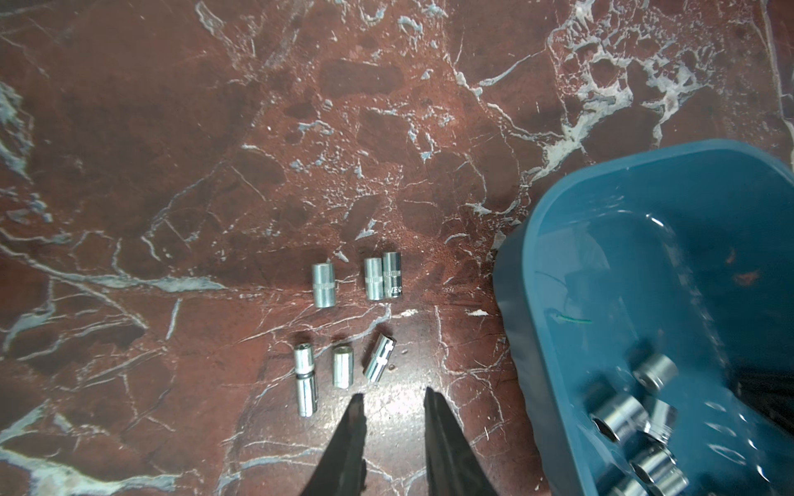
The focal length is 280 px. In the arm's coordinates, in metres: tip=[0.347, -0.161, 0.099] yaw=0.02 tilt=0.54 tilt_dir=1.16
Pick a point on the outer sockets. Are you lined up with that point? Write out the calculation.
Outer sockets: pixel (342, 367)
Spot straight below the gripper: (365, 335)
Error right in the image ≈ -0.014 m
Error up in the image ≈ -0.014 m
Image right, in the arm's axes = (cos(yaw), sin(yaw)) = (cos(0.02), sin(0.02)) = (1.000, 0.020)
Image up, in the arm's axes = (-sin(yaw), cos(yaw)) = (-0.020, 1.000)
Move = error right × image right + error up × image up = -0.014 × (1.000, 0.020) + (-0.014) × (-0.020, 1.000) = (-0.014, -0.014) m
Target = tip + move = (0.347, -0.161) + (-0.014, -0.014) = (0.333, -0.175) m
Distance to move = √((-0.014)² + (-0.014)²) = 0.01980 m
Lined up (within 0.02 m)? 0.01980 < 0.02, so yes
